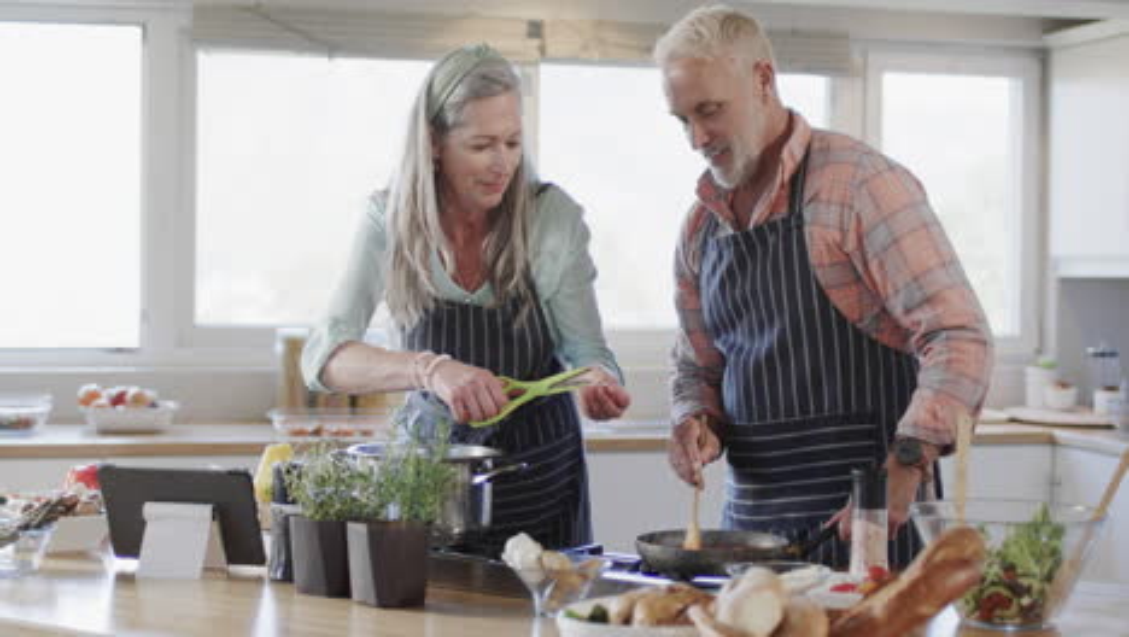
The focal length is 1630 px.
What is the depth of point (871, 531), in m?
2.16
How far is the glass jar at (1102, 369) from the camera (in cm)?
517.2
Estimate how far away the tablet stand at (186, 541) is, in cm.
238.3
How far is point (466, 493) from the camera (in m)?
2.31
